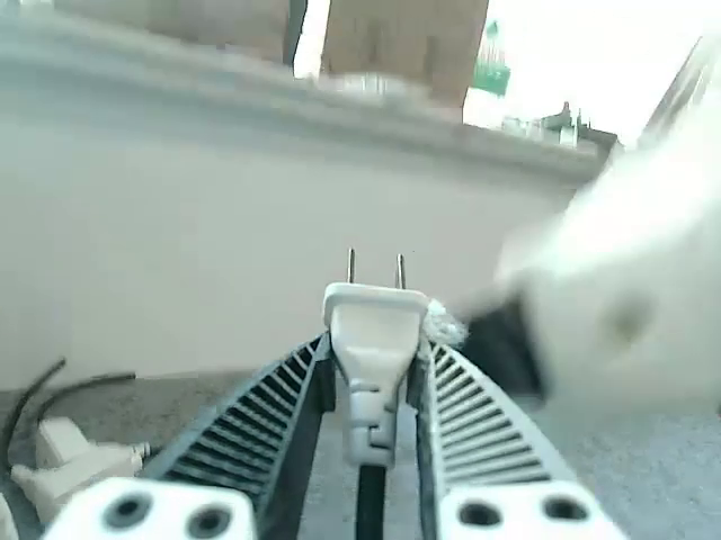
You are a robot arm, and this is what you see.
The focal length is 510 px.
distance from the plug @ (375, 309) to point (468, 277) is roughly 0.52m
distance from point (149, 317) to point (156, 275) is roughly 0.04m
Measured from the camera, the plug @ (375, 309) is 0.12m away.
The camera sees point (468, 277) at a depth of 0.62m.
Of point (575, 494) and point (166, 246), the more remote from the camera is point (166, 246).
The direct distance between point (116, 205) and point (575, 494) works out to 0.42m.
Point (177, 339) has a depth from the camera of 0.48m.
